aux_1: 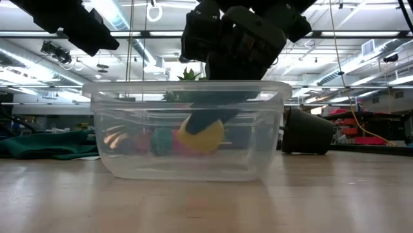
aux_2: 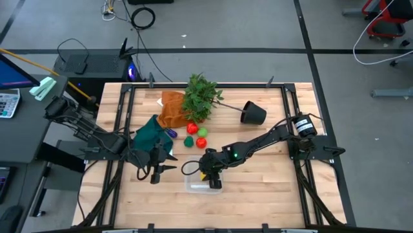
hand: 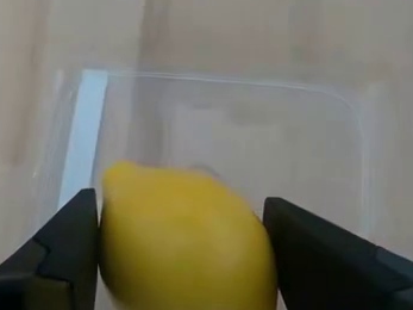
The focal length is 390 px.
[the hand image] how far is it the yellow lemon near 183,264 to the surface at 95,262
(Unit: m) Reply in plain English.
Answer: Straight-line distance, the yellow lemon near 183,264 to the surface at 95,262: 0.018m.
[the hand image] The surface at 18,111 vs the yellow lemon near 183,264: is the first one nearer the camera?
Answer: No.
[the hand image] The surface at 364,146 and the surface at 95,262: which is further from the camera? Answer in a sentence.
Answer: As for the surface at 364,146 and the surface at 95,262, the farther away is the surface at 364,146.
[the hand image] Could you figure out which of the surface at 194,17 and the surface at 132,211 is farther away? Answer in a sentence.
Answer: Of the surface at 194,17 and the surface at 132,211, the more remote from the camera is the surface at 194,17.
